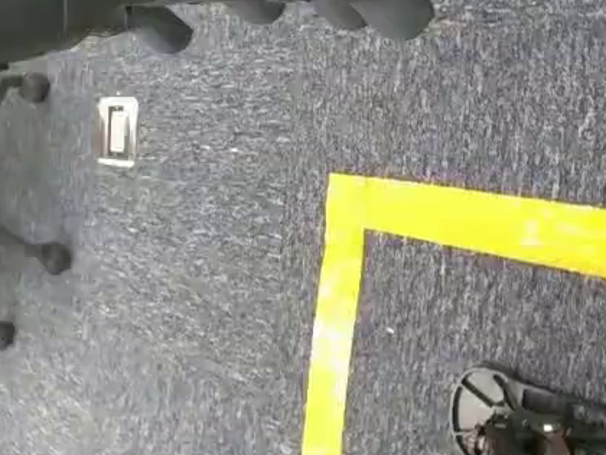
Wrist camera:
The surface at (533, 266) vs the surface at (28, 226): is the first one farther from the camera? Nope
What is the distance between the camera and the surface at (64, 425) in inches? 56.7 in
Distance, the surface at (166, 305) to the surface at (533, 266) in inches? 26.8 in
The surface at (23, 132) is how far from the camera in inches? 59.5 in
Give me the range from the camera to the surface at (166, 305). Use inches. 44.5 in
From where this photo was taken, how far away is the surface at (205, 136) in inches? 40.3 in
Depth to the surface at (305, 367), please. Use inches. 35.3 in
